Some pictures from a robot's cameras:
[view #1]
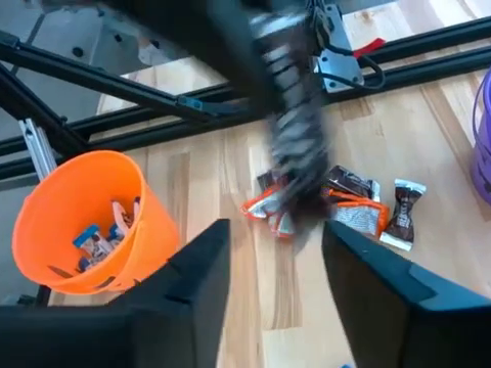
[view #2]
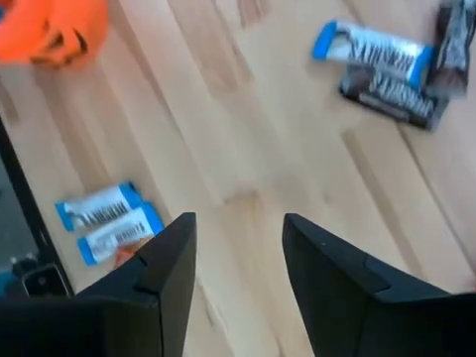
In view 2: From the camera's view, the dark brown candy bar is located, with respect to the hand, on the right.
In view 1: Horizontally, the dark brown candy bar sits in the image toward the right.
